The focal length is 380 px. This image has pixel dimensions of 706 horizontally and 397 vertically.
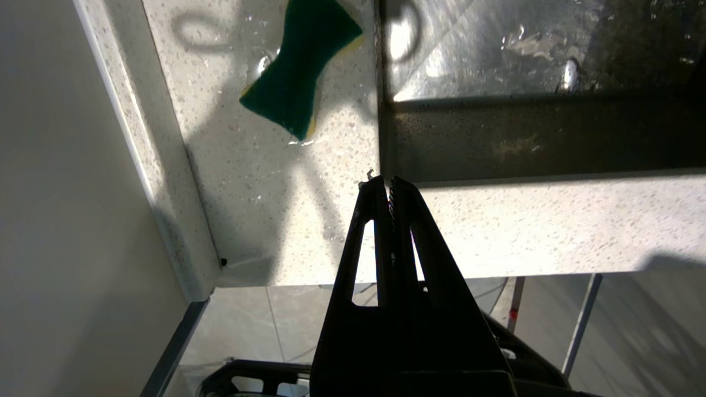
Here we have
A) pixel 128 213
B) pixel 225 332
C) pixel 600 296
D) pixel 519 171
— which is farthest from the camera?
pixel 225 332

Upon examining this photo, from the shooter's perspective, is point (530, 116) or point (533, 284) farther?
point (533, 284)

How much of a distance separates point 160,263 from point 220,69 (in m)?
0.16

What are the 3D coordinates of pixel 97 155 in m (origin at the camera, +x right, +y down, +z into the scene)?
(-0.164, -0.028, 0.240)

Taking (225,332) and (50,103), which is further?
(225,332)

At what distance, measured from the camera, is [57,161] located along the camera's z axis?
21.0cm

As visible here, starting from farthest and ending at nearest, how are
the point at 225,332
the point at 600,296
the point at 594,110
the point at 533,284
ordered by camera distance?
the point at 225,332, the point at 533,284, the point at 600,296, the point at 594,110

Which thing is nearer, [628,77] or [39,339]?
[39,339]

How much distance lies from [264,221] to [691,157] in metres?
0.39

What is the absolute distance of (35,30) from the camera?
202 mm

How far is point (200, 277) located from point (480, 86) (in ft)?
1.35

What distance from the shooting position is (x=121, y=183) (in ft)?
0.86

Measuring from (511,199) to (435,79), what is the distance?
234 mm

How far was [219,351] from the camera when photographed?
5.144ft

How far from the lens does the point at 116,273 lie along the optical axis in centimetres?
25.2

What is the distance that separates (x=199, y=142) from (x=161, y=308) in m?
0.14

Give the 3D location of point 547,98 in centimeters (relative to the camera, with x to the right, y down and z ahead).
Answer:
(26.0, -13.4, 49.6)

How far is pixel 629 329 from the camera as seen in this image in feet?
2.46

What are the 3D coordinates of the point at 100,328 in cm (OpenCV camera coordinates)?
(-16.1, 8.3, 23.6)

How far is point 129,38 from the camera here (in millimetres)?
252

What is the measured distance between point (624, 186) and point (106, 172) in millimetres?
407

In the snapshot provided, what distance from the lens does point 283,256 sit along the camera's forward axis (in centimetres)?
36.9

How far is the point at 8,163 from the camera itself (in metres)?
0.18
